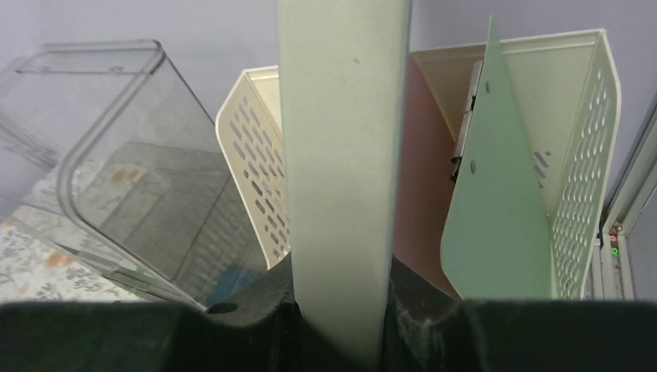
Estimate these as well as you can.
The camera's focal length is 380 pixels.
**farther from camera: pixel (364, 370) or pixel (597, 104)?**
pixel (597, 104)

**Camera distance of pixel (161, 159)? (Unit: cm)**
37.5

**how far is it pixel (556, 71) to pixel (175, 146)
(Unit: cm)**
36.3

**Tell me the distance from the viewpoint to pixel (510, 53). (Unit: cm)**
31.1

**How far does pixel (284, 209) sit from pixel (597, 104)? (Unit: cm)**
33.5

